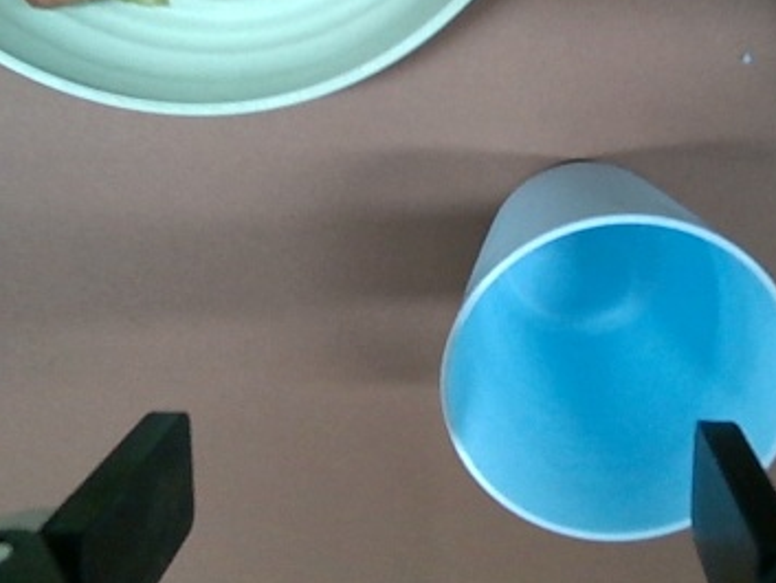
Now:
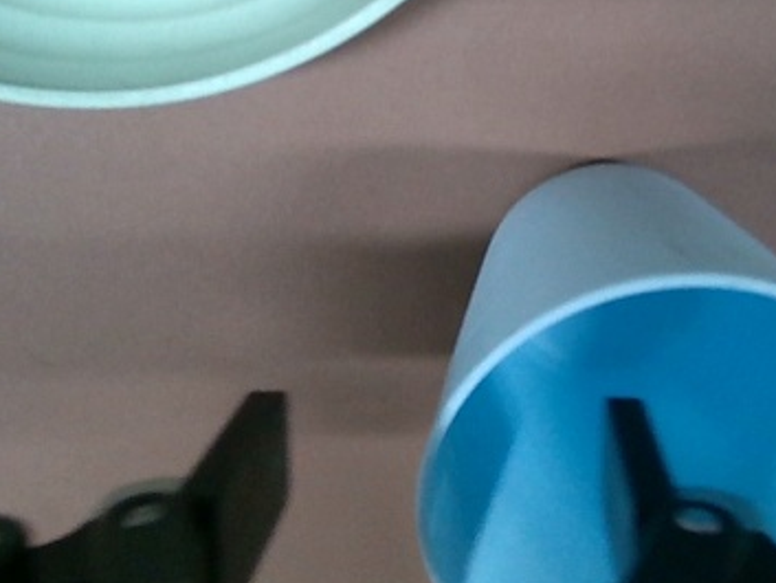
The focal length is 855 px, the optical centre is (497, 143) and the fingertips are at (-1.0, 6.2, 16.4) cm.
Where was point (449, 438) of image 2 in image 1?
[464, 331]
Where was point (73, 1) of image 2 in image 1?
[180, 37]
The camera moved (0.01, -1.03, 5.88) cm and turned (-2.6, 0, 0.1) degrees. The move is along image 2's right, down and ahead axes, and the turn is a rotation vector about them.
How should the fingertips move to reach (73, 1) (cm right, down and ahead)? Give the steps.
Match in image 1: (180, 37)
Lens distortion: small
With the camera's turn undone = (180, 37) rotated by (2.6, 0, -0.1) degrees = (178, -2)
Disparity in x = 178 − 73 = 105 px
Pixels from centre = 178 − 497 = -319 px
Depth = (focal length × move right − pixels from centre × move ahead) / disparity = (855 × 0.01 − (-319) × 5.88) / 105 = (8.55 − (-1875.72)) / 105 = 1884.27 / 105 = 17.9 cm
Right of the camera = (x − centre x) × depth / focal length = (73 − 497) × 17.9 / 855 = -8.9 cm
Down from the camera = (y − centre y) × depth / focal length = (1 − 143) × 17.9 / 855 = -3.0 cm
From the fingertips = (right, down, depth) − fingertips = (-8.9, -3.0, 17.9) − (-1.0, 6.2, 16.4) = (-7.9, -9.2, 1.5) cm
Would the fingertips close on that exact spot? no
